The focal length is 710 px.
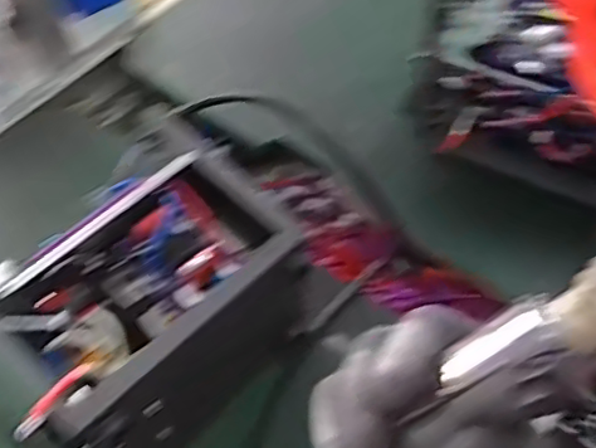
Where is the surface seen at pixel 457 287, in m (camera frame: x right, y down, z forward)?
(0.150, 0.060, 0.687)

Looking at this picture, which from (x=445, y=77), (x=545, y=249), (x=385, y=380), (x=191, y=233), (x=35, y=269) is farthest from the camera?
(x=545, y=249)

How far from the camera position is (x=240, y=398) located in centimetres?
59.6

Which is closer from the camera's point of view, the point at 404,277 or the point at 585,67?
the point at 585,67

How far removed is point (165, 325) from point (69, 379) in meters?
0.08

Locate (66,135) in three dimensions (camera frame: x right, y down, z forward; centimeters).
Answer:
(-27.5, -10.5, 82.7)

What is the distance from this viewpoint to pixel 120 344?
19.55 inches

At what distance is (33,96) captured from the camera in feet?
2.67

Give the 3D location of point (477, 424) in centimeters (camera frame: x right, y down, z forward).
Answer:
(7.1, 7.9, 29.1)

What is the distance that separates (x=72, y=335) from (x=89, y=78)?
42.8cm

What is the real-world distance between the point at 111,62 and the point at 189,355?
1.438 feet

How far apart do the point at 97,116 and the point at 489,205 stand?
18.21 inches

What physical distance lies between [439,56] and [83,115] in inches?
16.57

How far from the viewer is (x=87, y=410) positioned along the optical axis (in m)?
0.44

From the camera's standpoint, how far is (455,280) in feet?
2.25

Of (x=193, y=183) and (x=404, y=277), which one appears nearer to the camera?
(x=193, y=183)

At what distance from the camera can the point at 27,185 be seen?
2.676 ft

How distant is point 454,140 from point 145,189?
1.059 ft

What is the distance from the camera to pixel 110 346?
1.624 ft

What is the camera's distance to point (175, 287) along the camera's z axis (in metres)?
0.52

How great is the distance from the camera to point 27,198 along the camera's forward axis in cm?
81.6

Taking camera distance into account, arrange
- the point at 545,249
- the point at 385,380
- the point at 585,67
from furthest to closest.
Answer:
1. the point at 545,249
2. the point at 385,380
3. the point at 585,67

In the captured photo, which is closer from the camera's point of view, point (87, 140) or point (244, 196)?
point (244, 196)
